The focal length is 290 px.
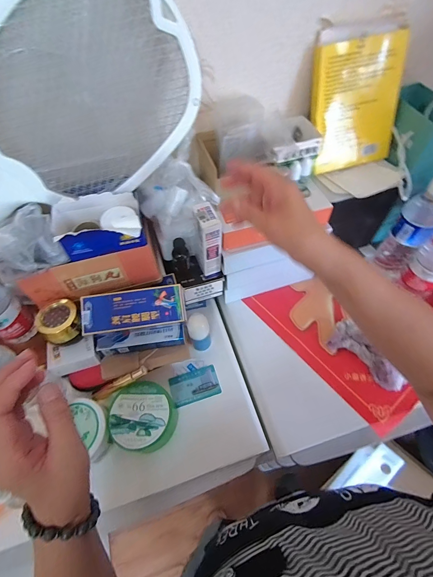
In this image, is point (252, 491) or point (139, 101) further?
point (252, 491)

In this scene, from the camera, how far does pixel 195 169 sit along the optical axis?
50.3cm

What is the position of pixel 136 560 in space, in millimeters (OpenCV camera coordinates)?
(-318, 1078, 1130)

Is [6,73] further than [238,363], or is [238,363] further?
[238,363]

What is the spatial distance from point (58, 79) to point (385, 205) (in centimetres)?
53.7

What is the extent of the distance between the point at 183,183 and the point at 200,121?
10.5 centimetres

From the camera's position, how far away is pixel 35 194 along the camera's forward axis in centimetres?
38.7

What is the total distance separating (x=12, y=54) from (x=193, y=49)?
0.649 feet

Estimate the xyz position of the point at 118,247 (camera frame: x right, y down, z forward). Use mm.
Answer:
(-143, -59, 417)

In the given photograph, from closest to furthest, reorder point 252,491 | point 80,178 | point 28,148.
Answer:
point 28,148, point 80,178, point 252,491

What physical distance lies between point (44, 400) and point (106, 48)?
378mm

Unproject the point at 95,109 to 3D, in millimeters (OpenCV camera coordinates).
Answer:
(-151, -223, 357)

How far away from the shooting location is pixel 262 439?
0.47 meters

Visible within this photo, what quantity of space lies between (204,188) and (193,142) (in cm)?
9.3

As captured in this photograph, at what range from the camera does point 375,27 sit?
0.41 m

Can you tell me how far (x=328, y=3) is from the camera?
380 millimetres

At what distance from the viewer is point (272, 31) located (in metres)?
0.39

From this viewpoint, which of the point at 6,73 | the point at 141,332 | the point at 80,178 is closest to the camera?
the point at 6,73

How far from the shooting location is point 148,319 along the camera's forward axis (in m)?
0.44

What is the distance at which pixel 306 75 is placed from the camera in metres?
0.44

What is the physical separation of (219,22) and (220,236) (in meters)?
0.28

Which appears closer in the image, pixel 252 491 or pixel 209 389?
pixel 209 389

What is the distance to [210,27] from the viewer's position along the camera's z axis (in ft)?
1.22
